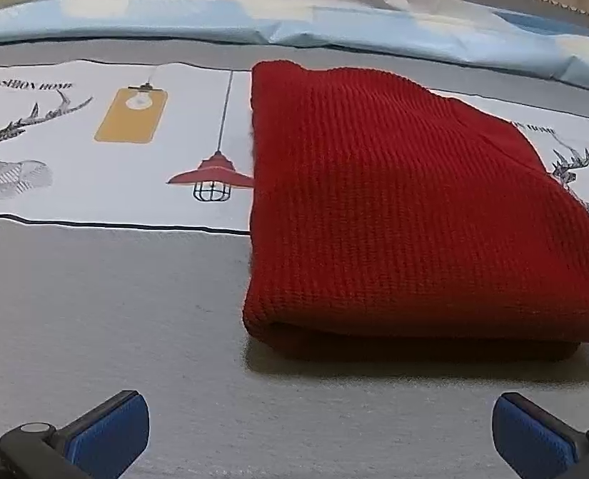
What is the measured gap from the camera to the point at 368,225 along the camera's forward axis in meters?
0.322

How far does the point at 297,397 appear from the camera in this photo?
0.313 m

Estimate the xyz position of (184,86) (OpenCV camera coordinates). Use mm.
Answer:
(-132, -183, 613)

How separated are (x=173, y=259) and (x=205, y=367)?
10.3 centimetres

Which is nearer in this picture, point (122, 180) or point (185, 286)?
point (185, 286)

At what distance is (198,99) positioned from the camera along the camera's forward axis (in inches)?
23.24

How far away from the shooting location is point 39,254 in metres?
0.380

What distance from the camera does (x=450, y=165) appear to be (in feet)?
1.177

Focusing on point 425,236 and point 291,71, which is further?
point 291,71

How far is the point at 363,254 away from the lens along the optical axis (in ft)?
1.023

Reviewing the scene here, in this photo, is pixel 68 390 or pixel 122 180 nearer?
pixel 68 390

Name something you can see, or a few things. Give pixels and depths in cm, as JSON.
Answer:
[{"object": "dark red knitted garment", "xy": [410, 211], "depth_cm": 32.7}]

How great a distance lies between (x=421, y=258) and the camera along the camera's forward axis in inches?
12.15

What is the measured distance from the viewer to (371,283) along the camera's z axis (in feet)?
0.988

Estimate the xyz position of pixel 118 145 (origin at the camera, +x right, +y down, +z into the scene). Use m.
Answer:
(-0.175, -0.094, 0.504)

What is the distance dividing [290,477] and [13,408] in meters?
0.172

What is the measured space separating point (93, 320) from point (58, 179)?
0.176 metres

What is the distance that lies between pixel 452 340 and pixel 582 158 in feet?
1.308
